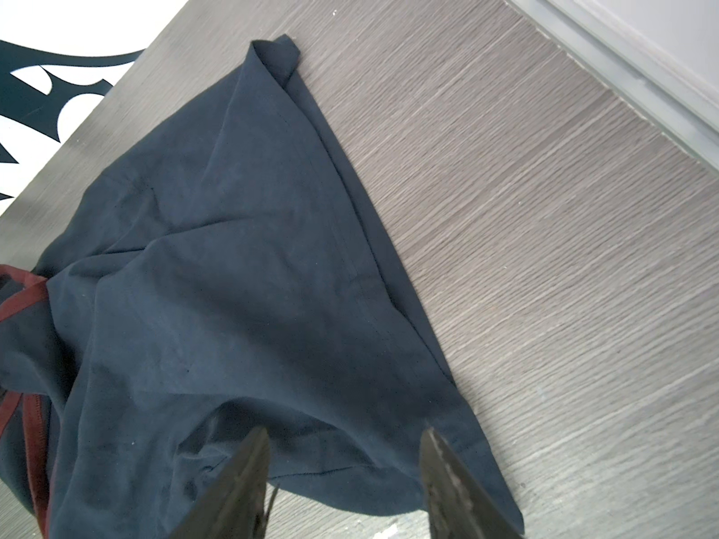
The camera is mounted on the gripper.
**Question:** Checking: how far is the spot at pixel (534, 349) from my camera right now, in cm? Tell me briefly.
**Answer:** 19.1 cm or so.

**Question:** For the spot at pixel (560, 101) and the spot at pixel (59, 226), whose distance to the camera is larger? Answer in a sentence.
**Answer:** I'd go with the spot at pixel (59, 226).

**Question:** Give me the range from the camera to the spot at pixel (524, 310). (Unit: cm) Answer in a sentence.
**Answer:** Its depth is about 19.7 cm.

